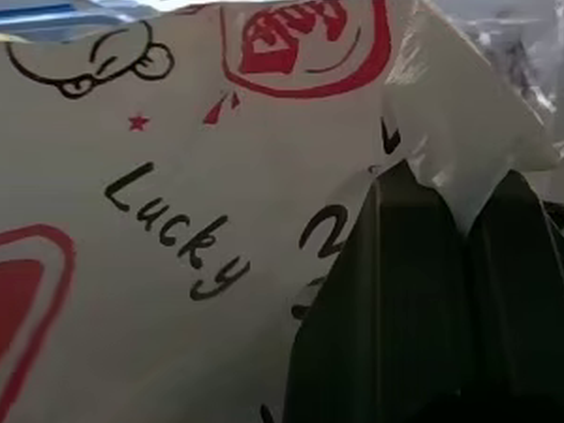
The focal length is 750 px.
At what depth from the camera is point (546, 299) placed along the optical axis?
6.5 cm

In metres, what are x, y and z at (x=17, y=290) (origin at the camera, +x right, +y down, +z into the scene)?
(-0.035, 0.010, 0.105)

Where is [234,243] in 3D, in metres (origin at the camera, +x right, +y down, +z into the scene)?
(-0.006, 0.004, 0.109)

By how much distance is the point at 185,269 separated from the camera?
0.351ft

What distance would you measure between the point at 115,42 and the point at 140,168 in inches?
0.92

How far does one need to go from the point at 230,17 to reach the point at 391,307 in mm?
73

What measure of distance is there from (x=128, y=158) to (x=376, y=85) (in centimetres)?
3.9

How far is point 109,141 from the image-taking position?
0.115 m

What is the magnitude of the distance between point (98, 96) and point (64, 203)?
0.018 metres

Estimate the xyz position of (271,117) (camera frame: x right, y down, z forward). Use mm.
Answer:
(-1, -15, 115)

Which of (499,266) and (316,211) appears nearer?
(499,266)

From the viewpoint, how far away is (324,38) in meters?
0.121

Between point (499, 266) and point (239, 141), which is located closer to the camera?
point (499, 266)

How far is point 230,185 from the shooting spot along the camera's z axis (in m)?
0.112

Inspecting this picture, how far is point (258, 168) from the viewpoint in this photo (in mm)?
113

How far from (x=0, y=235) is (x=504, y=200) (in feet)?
0.233

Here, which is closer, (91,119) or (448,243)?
(448,243)

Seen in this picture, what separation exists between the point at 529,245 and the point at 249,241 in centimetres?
4.8

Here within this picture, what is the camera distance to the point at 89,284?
0.106 m

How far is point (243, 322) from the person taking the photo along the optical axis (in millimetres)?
105

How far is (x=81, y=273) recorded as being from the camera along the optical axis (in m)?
0.106
